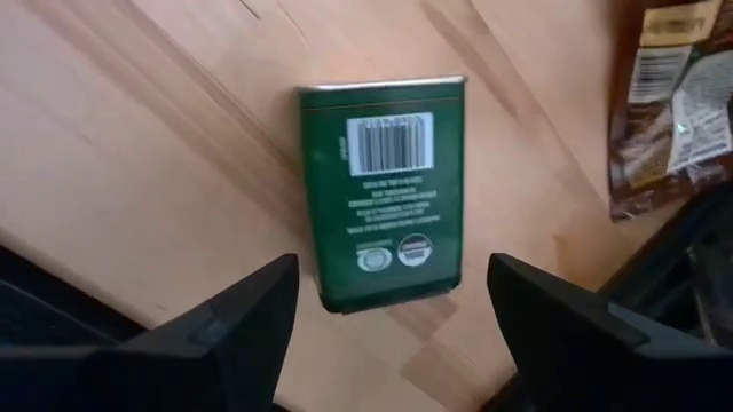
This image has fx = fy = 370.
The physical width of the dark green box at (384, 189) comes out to 6 centimeters.
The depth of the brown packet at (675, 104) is 17 centimeters.
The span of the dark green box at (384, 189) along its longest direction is 8 centimeters.
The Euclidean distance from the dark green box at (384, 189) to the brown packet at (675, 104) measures 15 centimeters.
